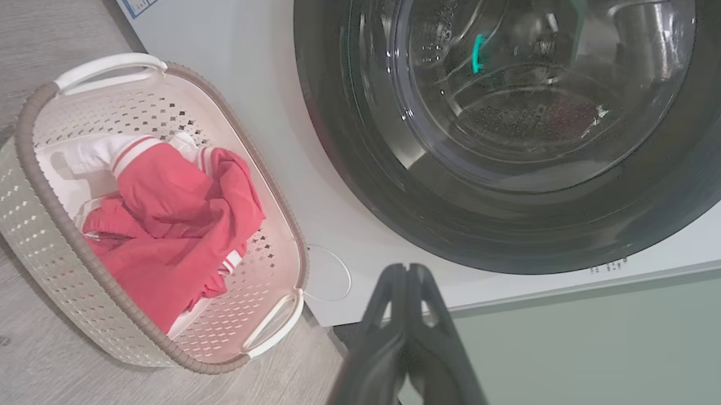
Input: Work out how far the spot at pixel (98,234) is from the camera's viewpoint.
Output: Roughly 45.9cm from the viewpoint.
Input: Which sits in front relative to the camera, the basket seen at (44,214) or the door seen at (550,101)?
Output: The basket sits closer.
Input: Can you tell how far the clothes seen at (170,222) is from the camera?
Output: About 46.7cm from the camera.
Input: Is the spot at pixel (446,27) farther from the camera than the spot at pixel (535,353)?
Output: no
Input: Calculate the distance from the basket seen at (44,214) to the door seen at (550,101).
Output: 49.8cm or so.
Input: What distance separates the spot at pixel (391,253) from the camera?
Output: 59.9cm, roughly.
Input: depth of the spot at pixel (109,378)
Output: That's 46.0cm.
